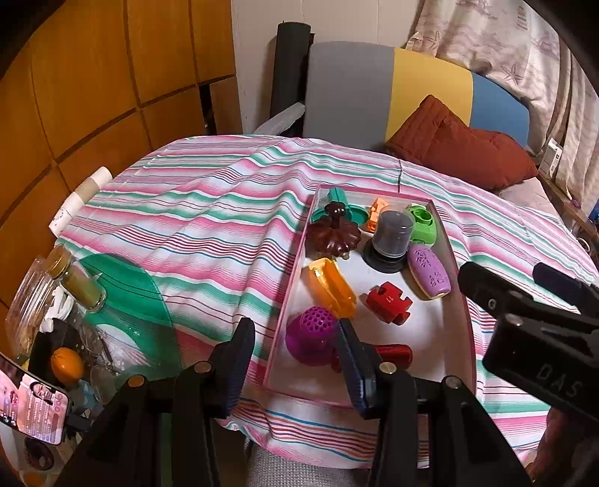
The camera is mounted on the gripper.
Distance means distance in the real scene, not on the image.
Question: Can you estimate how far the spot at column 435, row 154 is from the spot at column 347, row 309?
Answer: About 54.0 centimeters.

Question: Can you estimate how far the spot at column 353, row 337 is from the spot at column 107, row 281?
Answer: About 34.8 centimeters.

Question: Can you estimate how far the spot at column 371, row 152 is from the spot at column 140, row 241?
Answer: About 51.1 centimeters.

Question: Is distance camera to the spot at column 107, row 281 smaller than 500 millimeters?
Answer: Yep

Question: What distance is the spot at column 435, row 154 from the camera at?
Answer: Close to 48.7 centimeters.

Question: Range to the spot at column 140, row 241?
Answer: About 31.2 centimeters.

